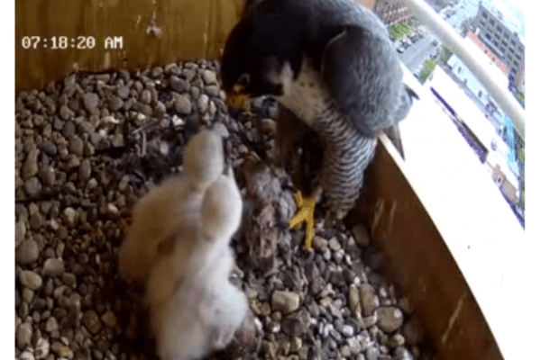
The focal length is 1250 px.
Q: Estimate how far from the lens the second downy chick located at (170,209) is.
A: 1.62 meters.
